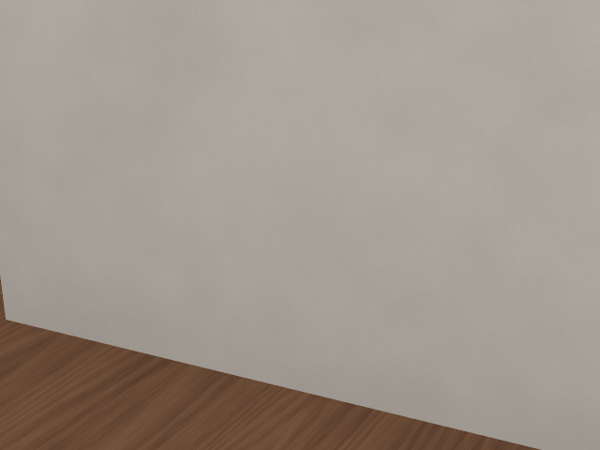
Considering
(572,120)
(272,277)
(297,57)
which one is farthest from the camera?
(272,277)

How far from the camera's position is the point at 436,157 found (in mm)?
283

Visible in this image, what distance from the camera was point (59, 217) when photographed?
1.157 ft

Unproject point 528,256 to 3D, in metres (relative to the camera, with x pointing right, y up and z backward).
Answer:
(0.068, -0.009, -0.282)

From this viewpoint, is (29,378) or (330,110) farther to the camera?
(29,378)

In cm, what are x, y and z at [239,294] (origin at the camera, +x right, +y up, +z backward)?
(-2.1, -2.4, -33.1)

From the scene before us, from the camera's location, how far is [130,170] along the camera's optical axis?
331 millimetres

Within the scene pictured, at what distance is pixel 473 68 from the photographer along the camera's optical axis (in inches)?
10.59

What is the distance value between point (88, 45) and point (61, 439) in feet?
0.429

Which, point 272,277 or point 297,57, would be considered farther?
point 272,277

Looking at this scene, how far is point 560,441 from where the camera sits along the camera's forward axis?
298 mm

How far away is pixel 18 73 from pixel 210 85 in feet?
0.256

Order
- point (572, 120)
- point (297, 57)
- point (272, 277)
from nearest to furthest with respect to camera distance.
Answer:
1. point (572, 120)
2. point (297, 57)
3. point (272, 277)

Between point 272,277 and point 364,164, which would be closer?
point 364,164

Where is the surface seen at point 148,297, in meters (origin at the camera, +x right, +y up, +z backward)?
(-0.056, -0.027, -0.348)

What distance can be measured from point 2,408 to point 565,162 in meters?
0.201

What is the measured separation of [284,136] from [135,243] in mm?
76

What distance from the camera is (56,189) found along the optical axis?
0.349 metres

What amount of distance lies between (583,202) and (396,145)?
57mm

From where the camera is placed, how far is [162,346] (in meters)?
0.353

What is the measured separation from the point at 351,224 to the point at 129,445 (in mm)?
100

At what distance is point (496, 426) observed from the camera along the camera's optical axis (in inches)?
12.05

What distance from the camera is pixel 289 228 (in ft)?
1.026
